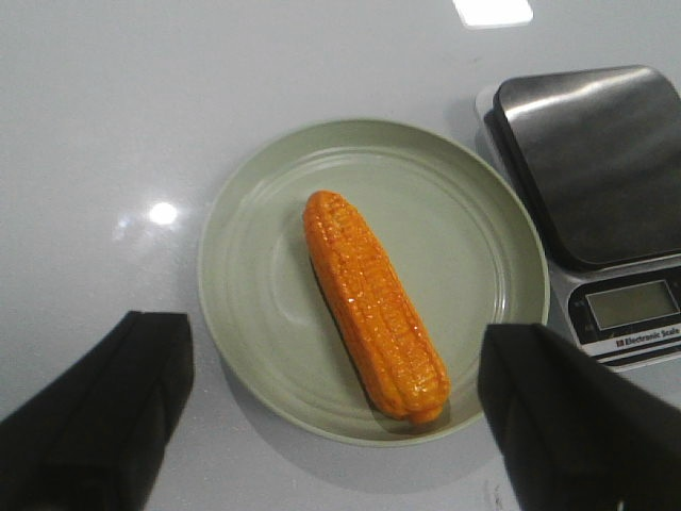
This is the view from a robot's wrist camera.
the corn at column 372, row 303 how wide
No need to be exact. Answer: about 4 centimeters
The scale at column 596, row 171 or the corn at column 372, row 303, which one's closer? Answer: the corn
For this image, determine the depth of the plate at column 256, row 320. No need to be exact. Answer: about 29 centimeters
